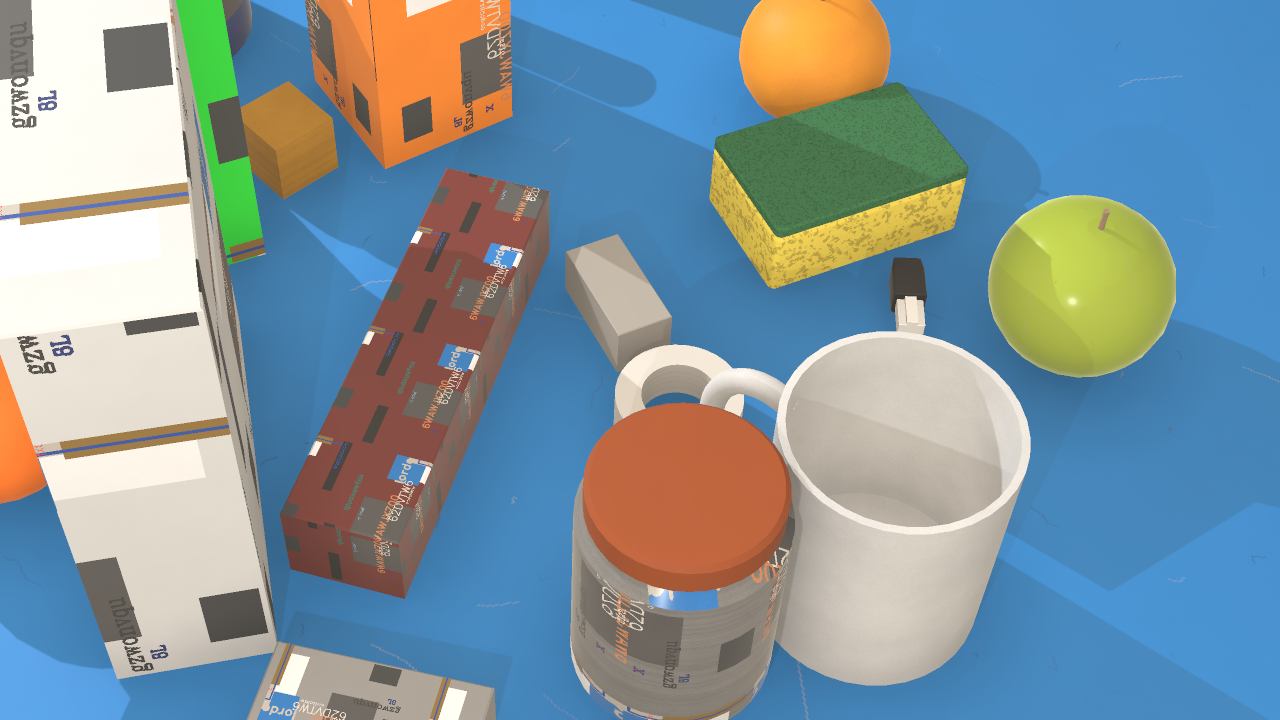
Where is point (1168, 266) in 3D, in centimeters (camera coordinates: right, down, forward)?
(22.0, -3.9, 76.9)

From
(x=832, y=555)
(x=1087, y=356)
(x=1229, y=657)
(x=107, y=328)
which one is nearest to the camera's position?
(x=107, y=328)

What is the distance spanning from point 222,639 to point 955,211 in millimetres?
380

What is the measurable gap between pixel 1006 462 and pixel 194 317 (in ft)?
0.981

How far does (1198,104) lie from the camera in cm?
92.1

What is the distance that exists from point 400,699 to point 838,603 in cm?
16.2

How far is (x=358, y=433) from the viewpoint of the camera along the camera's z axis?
723 mm

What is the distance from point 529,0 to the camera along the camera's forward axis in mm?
950

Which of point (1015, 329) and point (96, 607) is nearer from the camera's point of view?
point (96, 607)

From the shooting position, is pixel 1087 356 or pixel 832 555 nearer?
pixel 832 555

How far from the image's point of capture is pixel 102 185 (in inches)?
22.82

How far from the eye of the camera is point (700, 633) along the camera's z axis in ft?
2.064

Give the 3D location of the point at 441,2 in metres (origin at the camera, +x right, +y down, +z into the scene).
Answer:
(-0.087, -0.157, 0.815)

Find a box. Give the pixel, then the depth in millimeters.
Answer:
(418, 386), 739 millimeters

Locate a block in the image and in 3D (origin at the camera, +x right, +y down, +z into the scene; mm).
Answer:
[288, 139], at (-159, -100, 835)

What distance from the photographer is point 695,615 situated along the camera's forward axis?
0.619m

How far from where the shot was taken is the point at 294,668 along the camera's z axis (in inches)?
26.45

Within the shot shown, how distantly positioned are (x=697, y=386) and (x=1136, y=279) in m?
0.186

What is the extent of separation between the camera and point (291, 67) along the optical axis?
0.911 metres
